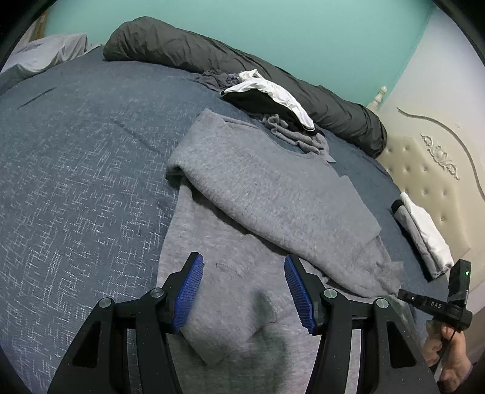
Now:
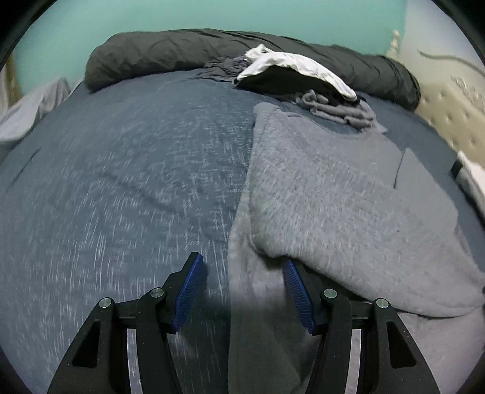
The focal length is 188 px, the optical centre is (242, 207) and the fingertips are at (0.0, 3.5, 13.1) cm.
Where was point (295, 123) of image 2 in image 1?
[253, 132]
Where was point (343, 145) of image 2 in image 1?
[284, 155]
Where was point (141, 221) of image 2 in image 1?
[136, 151]
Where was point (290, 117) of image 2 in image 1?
[250, 127]
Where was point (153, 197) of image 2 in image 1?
[147, 142]
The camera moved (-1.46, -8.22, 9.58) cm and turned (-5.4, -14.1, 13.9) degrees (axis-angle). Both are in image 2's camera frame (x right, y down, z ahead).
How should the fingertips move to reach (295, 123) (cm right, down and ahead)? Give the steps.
In image 1: (253, 132)
Lens distortion: too large to triangulate
Estimated depth: about 27.1 cm
Right of the camera: about 8.4 cm
Down from the camera: about -13.4 cm
From the fingertips = (right, down, depth) - fingertips = (8.4, -13.4, 27.1) - (0.0, 3.5, 13.1) = (8.4, -16.9, 14.0) cm
Would the fingertips close on that exact spot? no
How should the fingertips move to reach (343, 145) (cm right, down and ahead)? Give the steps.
In image 1: (284, 155)
Lens distortion: too large to triangulate
Estimated depth: about 26.9 cm
Right of the camera: about 16.8 cm
Down from the camera: about -10.4 cm
From the fingertips = (right, down, depth) - fingertips = (16.8, -10.4, 26.9) - (0.0, 3.5, 13.1) = (16.8, -13.9, 13.8) cm
Would the fingertips close on that exact spot? no
